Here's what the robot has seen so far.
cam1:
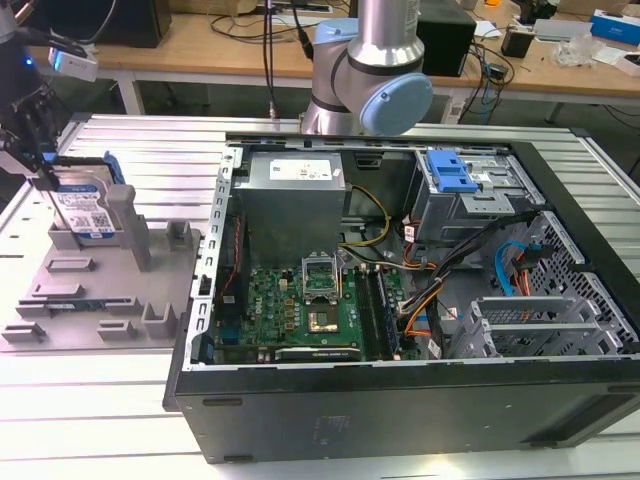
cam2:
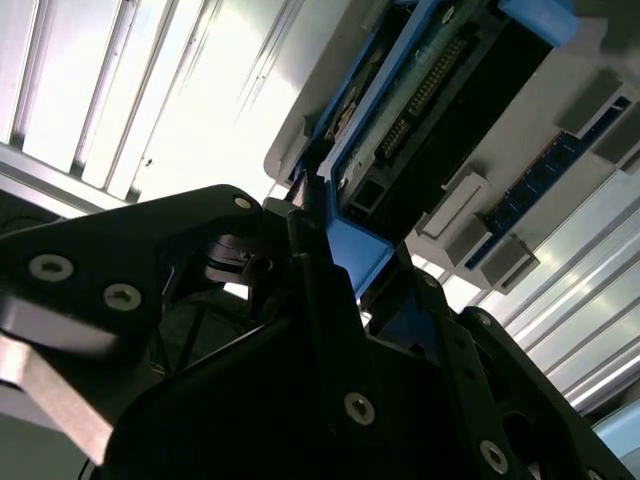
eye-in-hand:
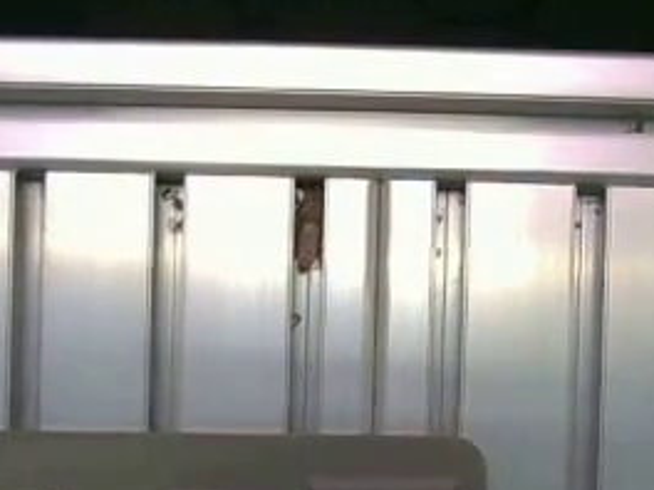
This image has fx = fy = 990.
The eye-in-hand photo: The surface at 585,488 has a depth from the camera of 27.1 cm.
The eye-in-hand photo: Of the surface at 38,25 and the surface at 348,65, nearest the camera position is the surface at 348,65.
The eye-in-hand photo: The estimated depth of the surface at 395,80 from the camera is 28.3 cm.
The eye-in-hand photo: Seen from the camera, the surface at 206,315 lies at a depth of 27.9 cm.
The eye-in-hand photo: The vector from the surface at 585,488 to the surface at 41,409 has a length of 15.6 cm.
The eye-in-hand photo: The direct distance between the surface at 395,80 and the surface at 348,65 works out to 1.4 cm.
